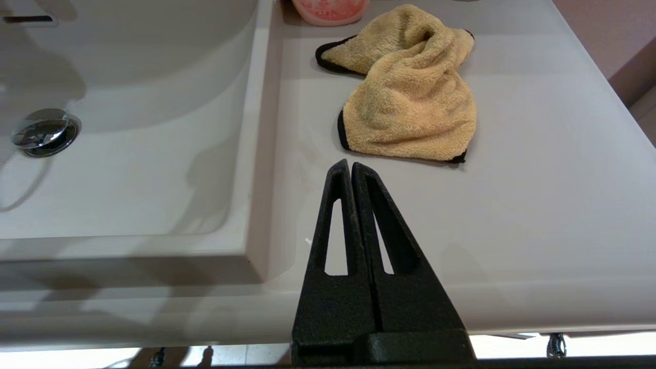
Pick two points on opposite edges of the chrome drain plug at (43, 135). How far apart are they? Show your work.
True size ≈ 7.0 cm
Opposite edges: (24, 154), (67, 112)
Size in pixels = √((67 - 24)² + (154 - 112)²) = 60 px
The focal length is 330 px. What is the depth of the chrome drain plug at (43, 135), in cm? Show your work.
Distance = focal length × true size / size in pixels = 330 × 7.0 / 60 = 38.5 cm
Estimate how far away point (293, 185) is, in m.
0.300
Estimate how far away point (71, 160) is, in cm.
38.7
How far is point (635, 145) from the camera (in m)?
0.311
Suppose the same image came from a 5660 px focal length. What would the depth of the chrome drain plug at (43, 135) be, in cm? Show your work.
Distance = focal length × true size / size in pixels = 5660 × 7.0 / 60 = 660.3 cm
